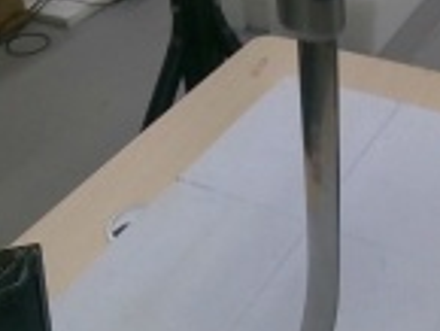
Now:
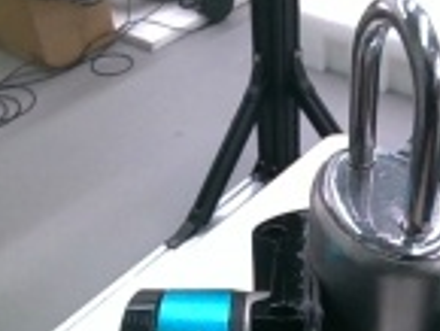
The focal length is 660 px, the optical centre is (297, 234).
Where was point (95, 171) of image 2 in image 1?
[24, 146]
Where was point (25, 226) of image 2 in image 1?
out of view
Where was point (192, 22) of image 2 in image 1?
out of view
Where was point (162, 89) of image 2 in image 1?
[83, 62]
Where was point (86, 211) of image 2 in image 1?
[19, 184]
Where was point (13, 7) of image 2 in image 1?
out of view
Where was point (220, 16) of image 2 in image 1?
out of view
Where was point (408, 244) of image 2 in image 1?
out of view
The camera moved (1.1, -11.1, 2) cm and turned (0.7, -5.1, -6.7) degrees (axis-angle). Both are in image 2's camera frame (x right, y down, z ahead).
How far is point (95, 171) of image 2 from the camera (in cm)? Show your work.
In image 1: (24, 146)
Lens distortion: small
Corrected for the turn = (24, 146) rotated by (-0.7, 5.1, 6.7) degrees = (102, 130)
Parallax in y = 130 − 171 = -41 px
Pixels from centre = 130 − 234 = -104 px
Depth = (focal length × move down − pixels from centre × move ahead) / parallax = (660 × (-11.1) − (-104) × 2) / (-41) = (-7326 − (-208)) / (-41) = -7118 / (-41) = 173.6 cm
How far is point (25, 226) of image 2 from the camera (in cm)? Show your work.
In image 1: out of view, so can't triangulate
Depth by eye ≈ 158.4 cm
